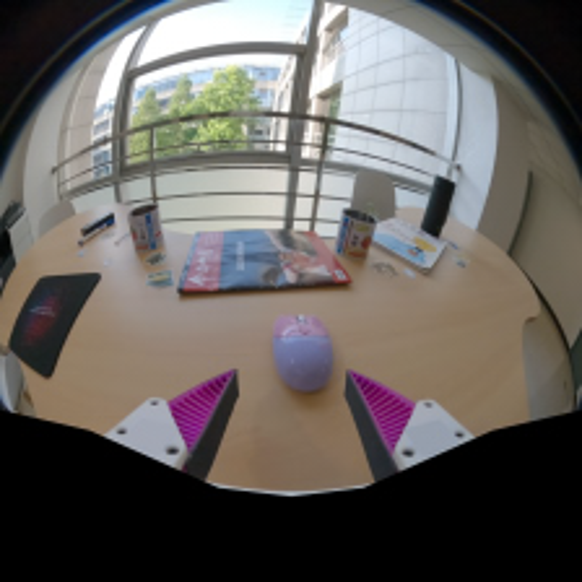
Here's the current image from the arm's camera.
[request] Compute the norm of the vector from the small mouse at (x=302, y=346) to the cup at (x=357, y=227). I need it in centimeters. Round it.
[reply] 27
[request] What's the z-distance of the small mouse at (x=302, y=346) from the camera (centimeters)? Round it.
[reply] 23
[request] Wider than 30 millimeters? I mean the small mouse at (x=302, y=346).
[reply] Yep.
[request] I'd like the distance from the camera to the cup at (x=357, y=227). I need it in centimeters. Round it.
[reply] 41
